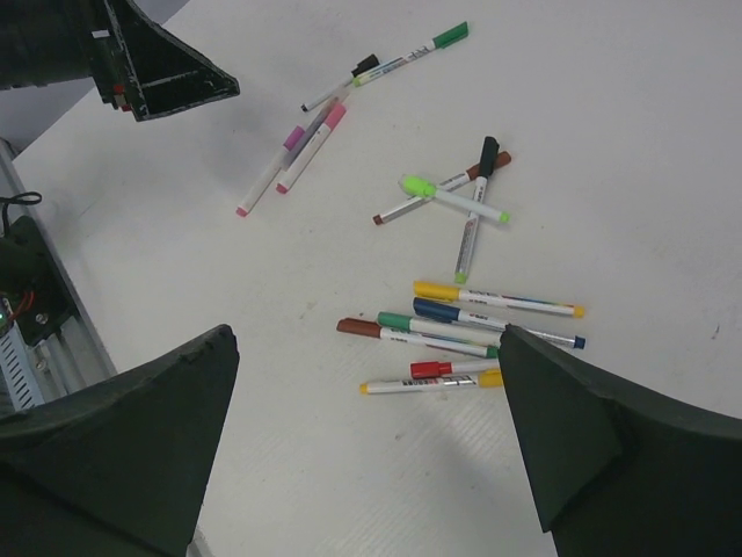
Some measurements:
- How far does the hand need to go straight ahead to be even with the pen near (x=490, y=147)? (Unit: inches) Leave out the unit.
= 11
- Determine whether the pen near (x=490, y=147) is positioned to the right of the gripper in the frame. Reply YES or NO.
= YES
- The pink cap near (x=336, y=115) is on the left or the right of the end effector?
= left
- What's the camera depth reading for the pink cap near (x=336, y=115)? (Unit: inches) Leave out the unit.
= 20
